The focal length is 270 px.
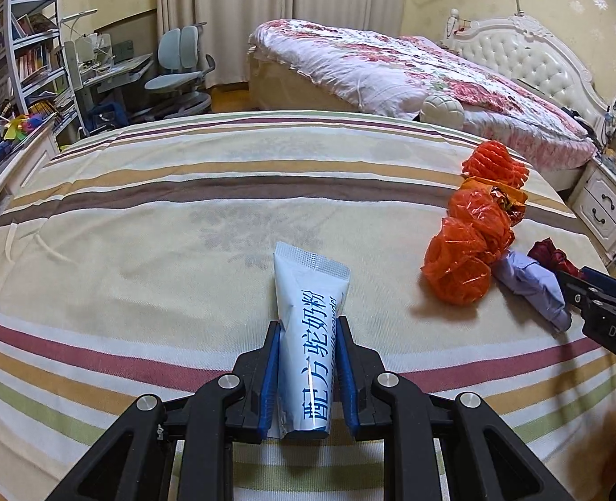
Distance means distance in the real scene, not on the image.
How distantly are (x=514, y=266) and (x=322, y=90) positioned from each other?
2.418 ft

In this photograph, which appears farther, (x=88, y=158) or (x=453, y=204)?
(x=88, y=158)

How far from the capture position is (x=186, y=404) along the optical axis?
67 mm

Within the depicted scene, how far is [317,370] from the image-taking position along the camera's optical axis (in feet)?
0.29

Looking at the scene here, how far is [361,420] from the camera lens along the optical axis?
0.06 metres

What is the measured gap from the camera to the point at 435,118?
43.3cm

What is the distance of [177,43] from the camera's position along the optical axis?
1494 mm

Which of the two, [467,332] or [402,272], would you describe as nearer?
[467,332]

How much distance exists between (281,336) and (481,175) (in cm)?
20.2

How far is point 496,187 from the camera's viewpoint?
6.03 inches

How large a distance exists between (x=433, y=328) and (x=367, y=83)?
1.910ft

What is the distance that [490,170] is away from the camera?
0.18 metres

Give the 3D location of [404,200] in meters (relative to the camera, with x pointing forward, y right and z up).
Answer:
(0.197, 0.073, 0.038)

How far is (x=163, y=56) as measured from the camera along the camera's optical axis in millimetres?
1564

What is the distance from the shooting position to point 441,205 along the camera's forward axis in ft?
0.65

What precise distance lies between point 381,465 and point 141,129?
0.42 metres

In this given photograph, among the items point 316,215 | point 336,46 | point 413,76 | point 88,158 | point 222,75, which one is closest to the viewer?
point 316,215

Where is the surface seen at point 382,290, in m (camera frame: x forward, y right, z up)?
(0.143, 0.040, -0.021)

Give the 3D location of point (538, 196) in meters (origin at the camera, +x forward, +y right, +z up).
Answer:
(0.235, 0.273, 0.067)

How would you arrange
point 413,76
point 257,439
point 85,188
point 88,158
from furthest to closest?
point 413,76, point 88,158, point 85,188, point 257,439

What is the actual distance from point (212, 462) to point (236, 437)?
0.70 inches

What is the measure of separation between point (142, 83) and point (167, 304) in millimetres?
2607
